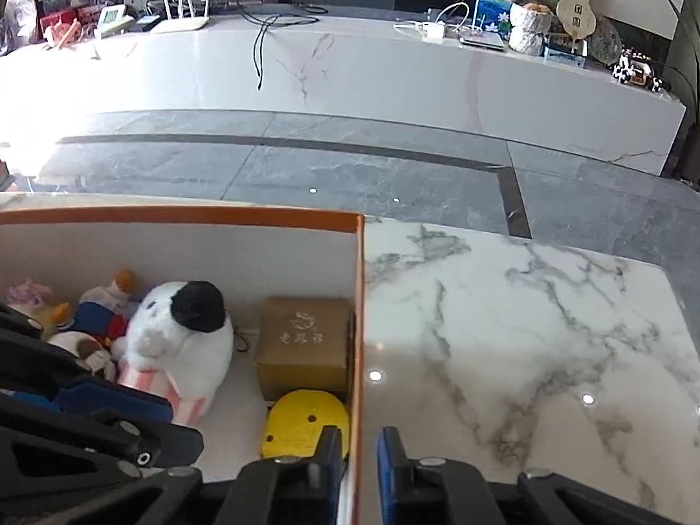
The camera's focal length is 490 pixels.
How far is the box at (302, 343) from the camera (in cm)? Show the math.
Physical size ≈ 6.2 cm
Opposite edges: (301, 389), (304, 299)
Apparent size = √((304 − 301)² + (389 − 299)²) = 90 px
Distance = focal length × physical size / apparent size = 490 × 6.2 / 90 = 33.8 cm
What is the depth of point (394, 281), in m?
0.42
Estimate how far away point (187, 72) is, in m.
1.46
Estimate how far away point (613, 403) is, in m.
0.35
